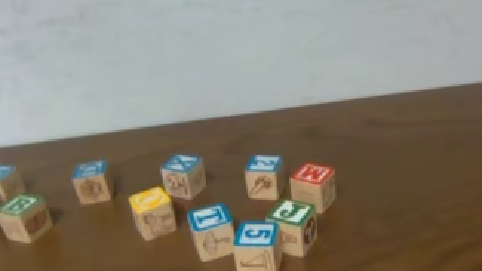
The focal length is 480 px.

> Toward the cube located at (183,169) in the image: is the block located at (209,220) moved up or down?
Up.
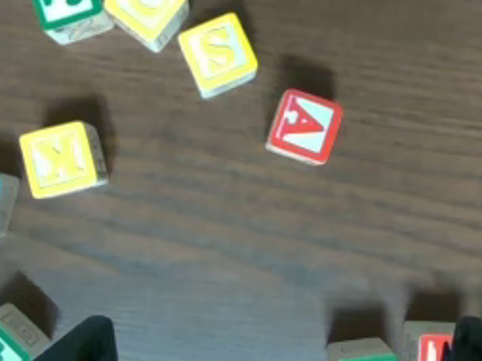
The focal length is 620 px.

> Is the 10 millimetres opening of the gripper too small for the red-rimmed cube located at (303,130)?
Yes.
